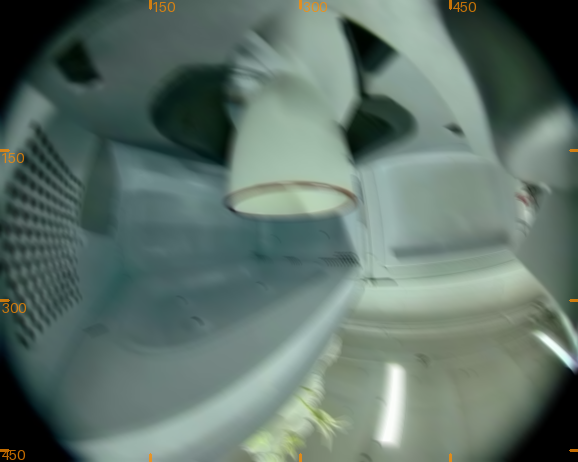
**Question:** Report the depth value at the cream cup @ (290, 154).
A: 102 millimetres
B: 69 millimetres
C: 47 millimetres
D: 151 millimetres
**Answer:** C

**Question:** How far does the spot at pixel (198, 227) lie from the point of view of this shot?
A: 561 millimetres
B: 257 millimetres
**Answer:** B

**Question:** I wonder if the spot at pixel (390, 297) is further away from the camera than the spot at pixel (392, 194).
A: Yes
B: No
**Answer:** A

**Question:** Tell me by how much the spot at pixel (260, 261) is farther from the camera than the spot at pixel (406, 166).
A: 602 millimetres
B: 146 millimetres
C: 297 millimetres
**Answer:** B

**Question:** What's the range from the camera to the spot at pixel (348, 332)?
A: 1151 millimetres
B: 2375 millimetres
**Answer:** B

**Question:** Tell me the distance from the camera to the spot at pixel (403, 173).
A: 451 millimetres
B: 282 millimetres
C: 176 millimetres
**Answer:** C

